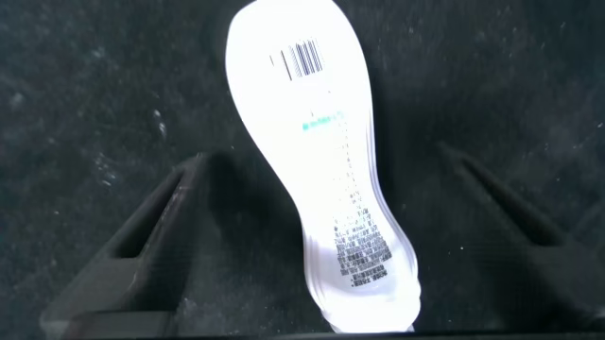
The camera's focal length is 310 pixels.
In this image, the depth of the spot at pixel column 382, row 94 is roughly 13.3cm.
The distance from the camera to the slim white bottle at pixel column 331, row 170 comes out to 11.0cm.
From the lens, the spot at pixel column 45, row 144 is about 12.0cm away.
